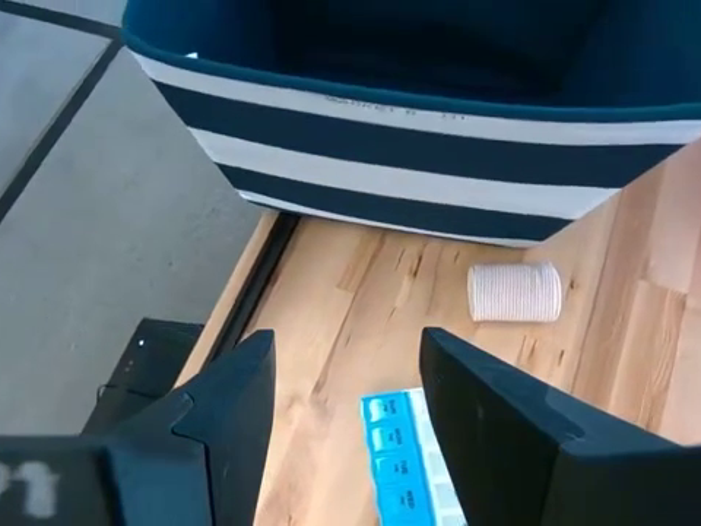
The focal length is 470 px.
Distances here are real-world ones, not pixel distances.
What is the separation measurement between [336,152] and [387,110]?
0.075 m

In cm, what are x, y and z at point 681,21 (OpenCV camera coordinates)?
(24.8, -18.2, 37.8)

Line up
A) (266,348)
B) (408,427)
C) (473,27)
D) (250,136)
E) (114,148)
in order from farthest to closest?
(114,148) → (473,27) → (408,427) → (250,136) → (266,348)

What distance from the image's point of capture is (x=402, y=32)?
567mm

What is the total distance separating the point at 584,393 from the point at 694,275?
0.565 ft

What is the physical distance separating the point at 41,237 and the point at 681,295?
1.791m

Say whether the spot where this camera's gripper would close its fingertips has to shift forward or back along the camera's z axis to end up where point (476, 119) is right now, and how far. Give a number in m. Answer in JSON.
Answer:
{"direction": "forward", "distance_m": 0.194}

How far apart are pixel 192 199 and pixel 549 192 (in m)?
1.408

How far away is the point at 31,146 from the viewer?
1744 millimetres

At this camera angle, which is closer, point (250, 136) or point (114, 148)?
point (250, 136)

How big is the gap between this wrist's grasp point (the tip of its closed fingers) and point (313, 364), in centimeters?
39.7

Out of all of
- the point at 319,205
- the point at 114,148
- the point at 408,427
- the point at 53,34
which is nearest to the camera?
the point at 408,427

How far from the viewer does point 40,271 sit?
1.525m

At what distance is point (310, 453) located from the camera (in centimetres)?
46.1

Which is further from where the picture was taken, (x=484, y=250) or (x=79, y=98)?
(x=79, y=98)

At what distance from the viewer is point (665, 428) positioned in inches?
17.81

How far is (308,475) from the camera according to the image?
0.453 metres

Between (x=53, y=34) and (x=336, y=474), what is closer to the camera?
(x=336, y=474)

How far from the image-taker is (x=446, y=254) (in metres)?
0.534

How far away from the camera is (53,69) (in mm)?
1913

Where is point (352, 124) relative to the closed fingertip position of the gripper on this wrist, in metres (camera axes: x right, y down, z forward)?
(0.001, -0.116, 0.220)

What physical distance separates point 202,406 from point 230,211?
1562mm

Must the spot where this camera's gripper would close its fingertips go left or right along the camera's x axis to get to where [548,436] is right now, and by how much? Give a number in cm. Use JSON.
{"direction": "right", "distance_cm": 2.5}

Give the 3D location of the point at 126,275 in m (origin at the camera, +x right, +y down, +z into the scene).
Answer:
(-0.740, 0.041, 1.497)

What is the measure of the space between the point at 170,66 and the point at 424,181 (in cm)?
21.4

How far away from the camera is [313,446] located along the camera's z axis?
1.518 feet

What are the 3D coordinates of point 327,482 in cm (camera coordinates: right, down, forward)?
(-2.2, 21.0, 44.9)
